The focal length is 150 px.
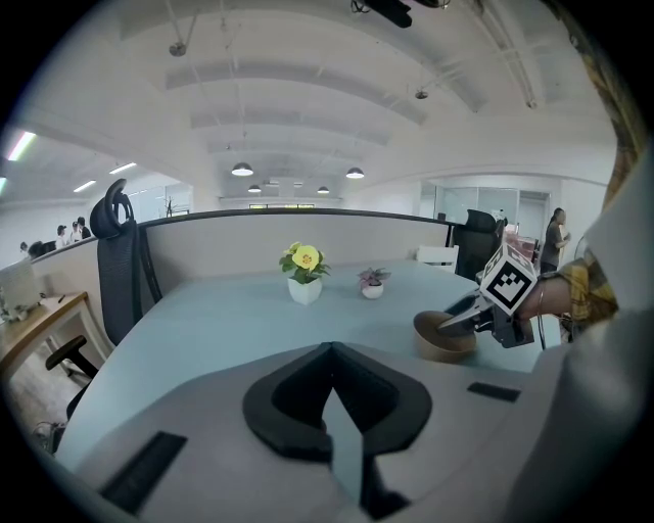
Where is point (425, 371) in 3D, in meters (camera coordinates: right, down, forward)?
(0.048, 0.054, 0.060)

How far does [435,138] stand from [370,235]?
4.005m

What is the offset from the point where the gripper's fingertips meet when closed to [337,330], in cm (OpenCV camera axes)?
(0.9, 8.4, 19.3)

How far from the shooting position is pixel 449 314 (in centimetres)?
26.6

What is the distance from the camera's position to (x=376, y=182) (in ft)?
14.311

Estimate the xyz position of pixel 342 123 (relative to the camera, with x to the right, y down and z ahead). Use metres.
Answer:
(0.319, -3.425, 2.968)

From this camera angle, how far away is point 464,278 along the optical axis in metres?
0.585

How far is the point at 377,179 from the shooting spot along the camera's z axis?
429.4 centimetres

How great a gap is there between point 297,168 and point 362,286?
18.432 feet

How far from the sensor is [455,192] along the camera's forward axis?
3518 millimetres

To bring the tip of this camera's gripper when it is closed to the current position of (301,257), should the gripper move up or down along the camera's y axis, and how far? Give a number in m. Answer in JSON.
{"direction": "up", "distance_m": 0.066}

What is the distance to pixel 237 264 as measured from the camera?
0.570 meters

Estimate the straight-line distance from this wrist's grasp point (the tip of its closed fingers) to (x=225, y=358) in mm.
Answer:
238

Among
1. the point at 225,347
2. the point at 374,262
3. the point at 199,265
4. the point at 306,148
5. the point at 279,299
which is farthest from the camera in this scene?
the point at 306,148

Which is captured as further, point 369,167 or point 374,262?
point 369,167

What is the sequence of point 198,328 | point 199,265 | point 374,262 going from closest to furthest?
point 198,328
point 199,265
point 374,262

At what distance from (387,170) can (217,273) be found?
15.891 feet

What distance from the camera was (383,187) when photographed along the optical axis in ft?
14.169

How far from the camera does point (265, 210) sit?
0.568 m

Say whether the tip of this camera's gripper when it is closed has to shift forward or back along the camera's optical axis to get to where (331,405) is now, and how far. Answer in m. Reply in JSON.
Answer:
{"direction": "forward", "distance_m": 0.047}

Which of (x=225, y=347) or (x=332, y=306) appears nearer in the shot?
(x=225, y=347)

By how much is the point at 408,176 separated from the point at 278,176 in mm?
4145

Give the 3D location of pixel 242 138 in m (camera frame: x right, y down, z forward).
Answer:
(-2.291, -3.315, 3.078)

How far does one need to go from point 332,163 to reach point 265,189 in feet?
8.402

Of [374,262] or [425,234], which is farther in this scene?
[425,234]

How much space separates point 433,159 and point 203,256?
449.5 centimetres

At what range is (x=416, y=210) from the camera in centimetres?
379.4
